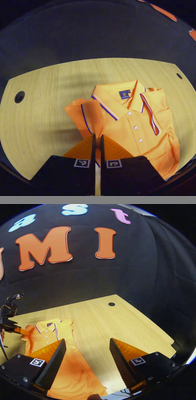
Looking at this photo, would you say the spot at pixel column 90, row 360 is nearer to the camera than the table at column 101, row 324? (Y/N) Y
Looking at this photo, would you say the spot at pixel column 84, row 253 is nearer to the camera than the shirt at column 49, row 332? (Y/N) N
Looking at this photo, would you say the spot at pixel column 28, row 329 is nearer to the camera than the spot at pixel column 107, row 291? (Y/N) Y
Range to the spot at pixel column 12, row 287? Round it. 0.38 m from the camera.
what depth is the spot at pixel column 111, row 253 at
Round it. It's 0.53 m away.
